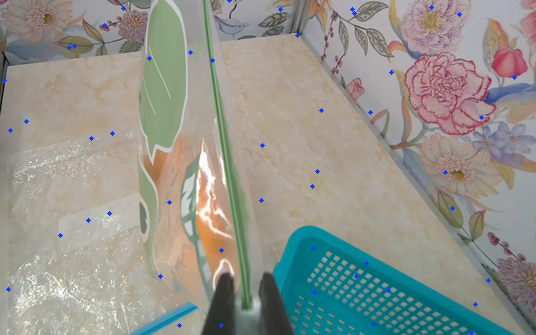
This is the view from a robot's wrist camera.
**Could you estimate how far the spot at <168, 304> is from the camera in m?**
0.395m.

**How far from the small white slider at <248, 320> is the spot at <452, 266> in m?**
0.540m.

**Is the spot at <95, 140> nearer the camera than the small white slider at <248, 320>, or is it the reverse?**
The small white slider at <248, 320>.

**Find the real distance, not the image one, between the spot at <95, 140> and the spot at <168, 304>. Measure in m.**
0.298m.

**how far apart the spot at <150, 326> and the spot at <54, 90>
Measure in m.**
0.462m.

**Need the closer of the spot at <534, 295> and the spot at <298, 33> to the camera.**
The spot at <534, 295>.

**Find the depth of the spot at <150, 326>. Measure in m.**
0.378m.

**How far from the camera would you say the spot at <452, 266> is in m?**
0.511m.

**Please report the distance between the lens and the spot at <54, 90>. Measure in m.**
0.534m.

